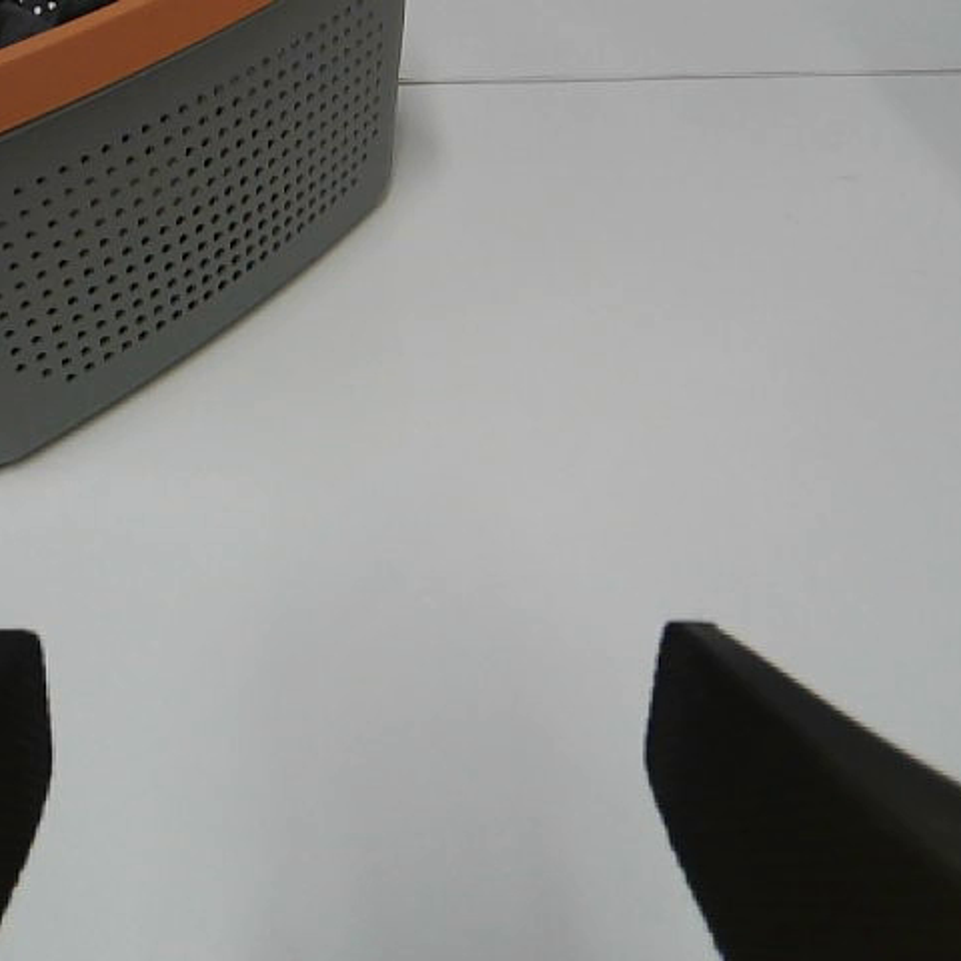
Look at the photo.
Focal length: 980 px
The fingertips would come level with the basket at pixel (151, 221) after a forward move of 34 cm.
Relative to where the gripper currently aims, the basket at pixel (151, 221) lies 8 cm left and 1 cm up.
